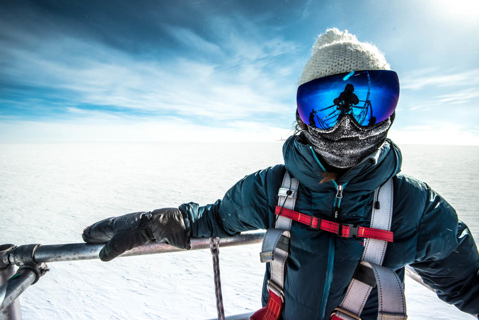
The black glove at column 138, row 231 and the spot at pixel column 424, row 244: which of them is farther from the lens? The black glove at column 138, row 231
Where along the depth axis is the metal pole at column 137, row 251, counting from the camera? About 22.2 in
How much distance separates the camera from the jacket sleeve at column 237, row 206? About 22.4 in
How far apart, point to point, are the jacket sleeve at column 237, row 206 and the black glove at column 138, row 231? About 8.4 in
